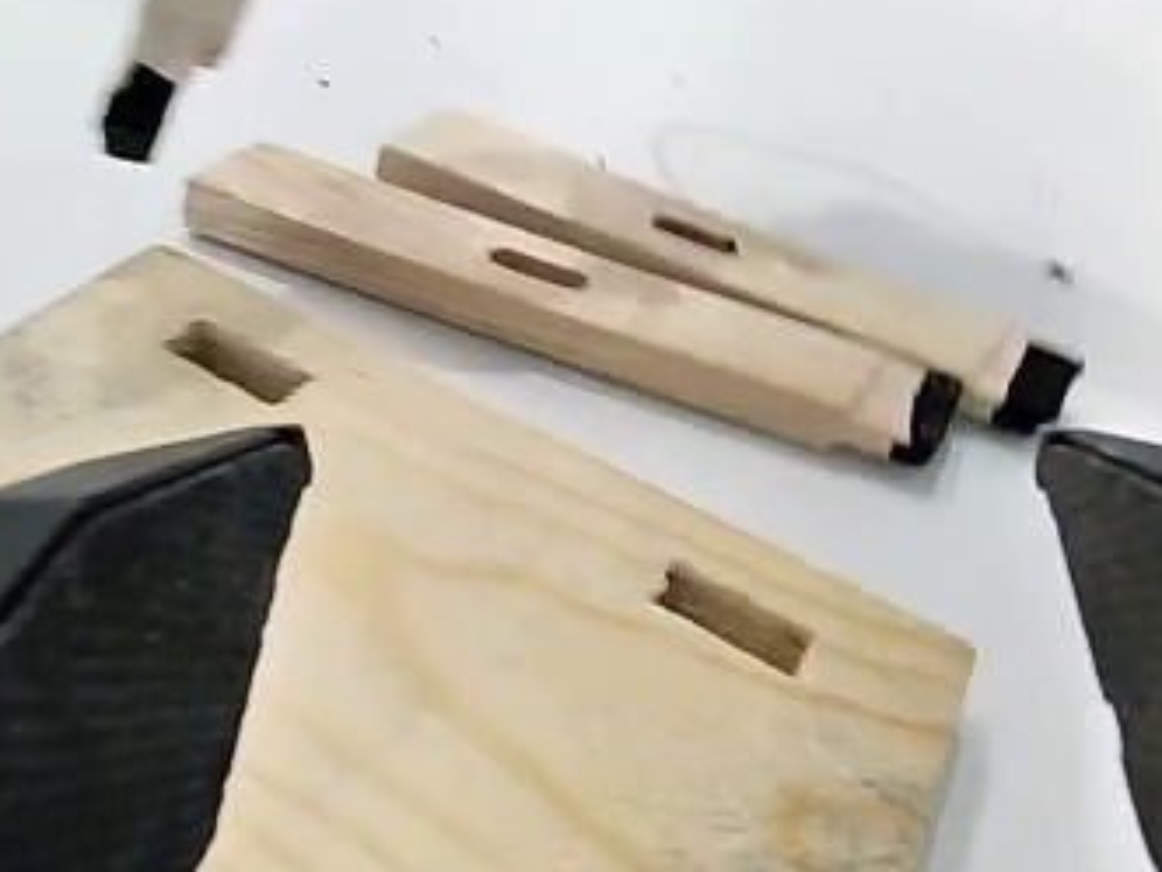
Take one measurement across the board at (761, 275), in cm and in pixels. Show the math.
Real span ≈ 23.5 cm
Edge pixels: (407, 133), (1063, 397)
Span in pixels = √((1063 - 407)² + (397 - 133)²) = 707 px
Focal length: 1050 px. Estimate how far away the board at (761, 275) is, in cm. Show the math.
Distance = focal length · real span / span in pixels = 1050 · 23.5 / 707 = 34.9 cm
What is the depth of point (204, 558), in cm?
8.1
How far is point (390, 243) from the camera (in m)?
0.319
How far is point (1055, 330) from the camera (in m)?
0.386
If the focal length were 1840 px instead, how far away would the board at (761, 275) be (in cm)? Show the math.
Distance = focal length · real span / span in pixels = 1840 · 23.5 / 707 = 61.2 cm
